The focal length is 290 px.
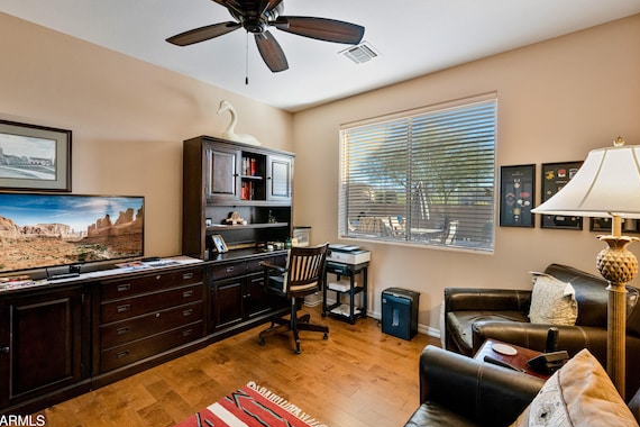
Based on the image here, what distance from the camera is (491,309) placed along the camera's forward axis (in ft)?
8.00

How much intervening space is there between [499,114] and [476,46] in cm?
66

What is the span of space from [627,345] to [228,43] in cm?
349

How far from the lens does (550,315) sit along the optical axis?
1866 mm

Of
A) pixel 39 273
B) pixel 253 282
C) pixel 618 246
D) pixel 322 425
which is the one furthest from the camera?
pixel 253 282

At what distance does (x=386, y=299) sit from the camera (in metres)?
3.19

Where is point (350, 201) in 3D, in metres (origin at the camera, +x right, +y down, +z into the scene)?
(0.43, -0.17, 3.91)

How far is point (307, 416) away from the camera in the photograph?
1988 mm

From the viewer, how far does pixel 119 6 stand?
2.04m

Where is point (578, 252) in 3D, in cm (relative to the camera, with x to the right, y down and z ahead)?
(212, 31, 233)

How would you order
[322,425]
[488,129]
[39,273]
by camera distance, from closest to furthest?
[322,425]
[39,273]
[488,129]

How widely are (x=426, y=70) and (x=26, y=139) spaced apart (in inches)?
144

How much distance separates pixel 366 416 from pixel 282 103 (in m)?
3.72

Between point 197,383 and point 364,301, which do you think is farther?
point 364,301

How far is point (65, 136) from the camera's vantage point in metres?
2.45

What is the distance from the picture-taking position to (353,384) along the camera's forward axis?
233cm

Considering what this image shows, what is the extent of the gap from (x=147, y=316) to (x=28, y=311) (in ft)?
2.51

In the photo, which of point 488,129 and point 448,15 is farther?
point 488,129

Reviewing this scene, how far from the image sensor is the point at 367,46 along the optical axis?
8.28 feet

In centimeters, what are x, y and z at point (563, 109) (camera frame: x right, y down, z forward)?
(207, -89, 237)

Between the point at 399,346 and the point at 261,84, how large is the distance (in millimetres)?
3289

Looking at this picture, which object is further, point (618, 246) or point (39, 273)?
point (39, 273)

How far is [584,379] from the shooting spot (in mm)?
925
